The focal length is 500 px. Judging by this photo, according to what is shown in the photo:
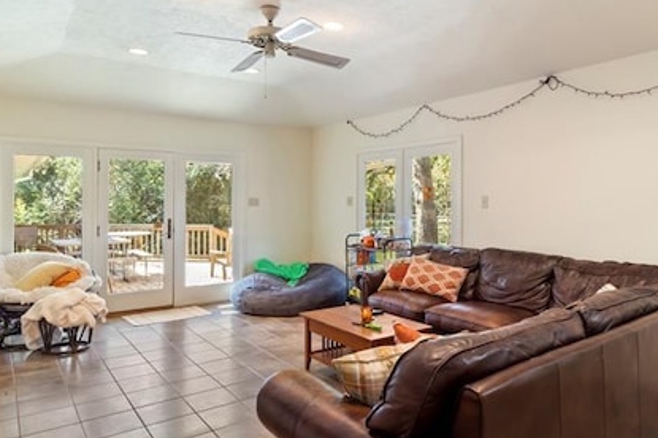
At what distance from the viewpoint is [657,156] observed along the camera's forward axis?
3570 millimetres

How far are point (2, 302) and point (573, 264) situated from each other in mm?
4750

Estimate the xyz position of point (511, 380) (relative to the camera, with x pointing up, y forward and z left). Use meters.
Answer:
(-0.46, 1.37, -0.52)

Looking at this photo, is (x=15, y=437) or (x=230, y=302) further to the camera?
(x=230, y=302)

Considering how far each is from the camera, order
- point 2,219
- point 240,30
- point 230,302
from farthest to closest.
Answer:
1. point 230,302
2. point 2,219
3. point 240,30

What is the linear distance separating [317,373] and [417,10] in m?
2.82

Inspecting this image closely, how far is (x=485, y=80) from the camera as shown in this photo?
183 inches

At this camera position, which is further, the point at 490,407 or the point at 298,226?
the point at 298,226

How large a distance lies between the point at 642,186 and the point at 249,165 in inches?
191

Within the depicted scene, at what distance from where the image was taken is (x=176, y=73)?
17.3 ft

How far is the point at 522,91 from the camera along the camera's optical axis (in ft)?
15.0

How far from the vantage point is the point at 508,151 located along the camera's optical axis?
4689 mm

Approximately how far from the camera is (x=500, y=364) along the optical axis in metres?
1.45

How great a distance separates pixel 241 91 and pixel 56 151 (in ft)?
7.07

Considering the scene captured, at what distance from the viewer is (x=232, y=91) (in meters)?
5.81

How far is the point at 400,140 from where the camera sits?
19.6ft

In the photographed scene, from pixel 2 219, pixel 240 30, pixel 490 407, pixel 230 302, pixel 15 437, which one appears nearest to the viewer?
pixel 490 407

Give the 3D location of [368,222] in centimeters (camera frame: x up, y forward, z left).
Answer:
(-6, 648, -53)

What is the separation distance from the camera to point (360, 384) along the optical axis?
1690mm

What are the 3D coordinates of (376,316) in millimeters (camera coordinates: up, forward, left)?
(-789, 3961, -391)

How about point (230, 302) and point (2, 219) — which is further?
point (230, 302)

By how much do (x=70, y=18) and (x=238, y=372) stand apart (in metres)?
2.96

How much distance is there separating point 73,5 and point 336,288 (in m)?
3.99
